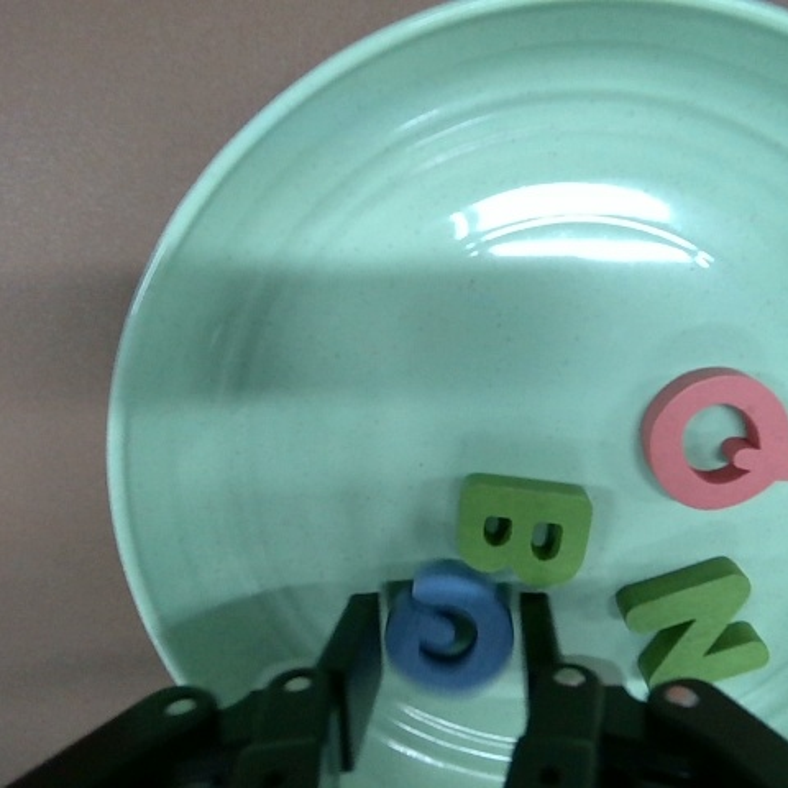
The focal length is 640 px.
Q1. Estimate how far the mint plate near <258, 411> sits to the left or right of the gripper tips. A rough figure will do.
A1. 4 centimeters to the left

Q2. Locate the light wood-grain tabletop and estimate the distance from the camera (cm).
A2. Not in view

